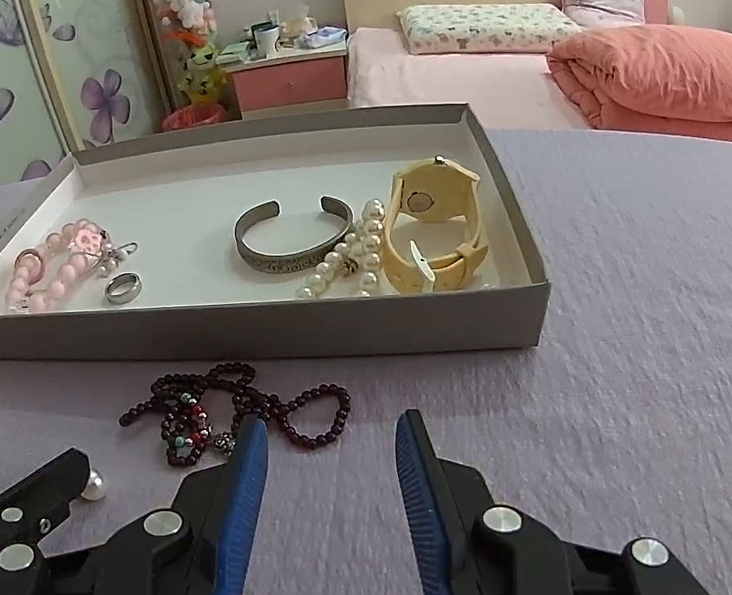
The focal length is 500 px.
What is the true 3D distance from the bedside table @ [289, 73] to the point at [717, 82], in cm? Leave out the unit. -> 142.3
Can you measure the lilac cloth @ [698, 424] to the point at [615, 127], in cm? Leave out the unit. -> 104.3
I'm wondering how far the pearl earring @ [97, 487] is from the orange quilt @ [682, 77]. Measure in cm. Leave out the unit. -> 119.3
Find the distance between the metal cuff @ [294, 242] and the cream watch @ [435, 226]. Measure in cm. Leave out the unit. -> 7.8
